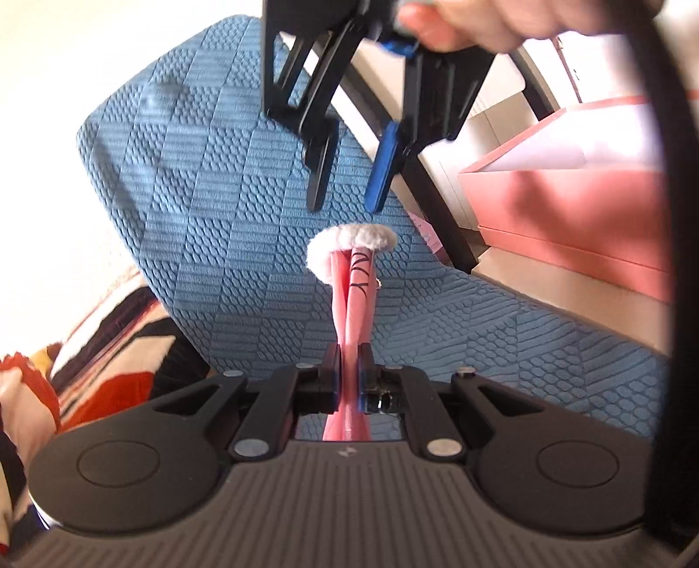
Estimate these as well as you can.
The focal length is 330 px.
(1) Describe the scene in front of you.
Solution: Your dark gripper is holding a narrow pink item with a fluffy end and dark markings, in front of a textured blue quilted surface. Above it, a hand holds another black gripper with a blue piece at one tip. A pink open box sits on the right, and a boldly patterned fabric lies on the left.
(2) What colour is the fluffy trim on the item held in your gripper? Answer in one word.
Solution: White
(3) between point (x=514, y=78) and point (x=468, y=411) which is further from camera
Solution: Point (x=514, y=78).
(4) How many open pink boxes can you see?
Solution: Just one
